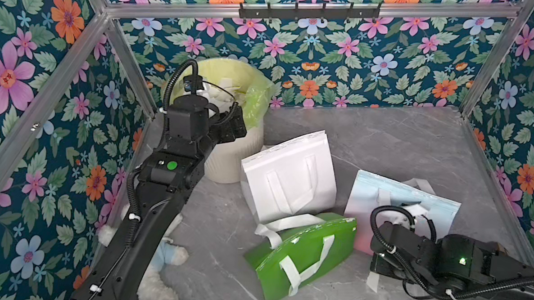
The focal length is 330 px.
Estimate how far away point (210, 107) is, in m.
0.565
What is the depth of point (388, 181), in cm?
76.4
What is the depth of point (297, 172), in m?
0.840
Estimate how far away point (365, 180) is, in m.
0.781
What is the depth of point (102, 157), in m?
0.996
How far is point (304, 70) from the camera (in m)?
1.139
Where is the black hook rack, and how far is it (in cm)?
(269, 13), 93.5 cm
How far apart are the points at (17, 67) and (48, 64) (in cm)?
9.1
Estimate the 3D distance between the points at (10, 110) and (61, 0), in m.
0.315
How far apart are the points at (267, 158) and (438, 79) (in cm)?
72.9
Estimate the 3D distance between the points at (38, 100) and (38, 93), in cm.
2.4
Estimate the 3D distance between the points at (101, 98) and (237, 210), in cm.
52.5
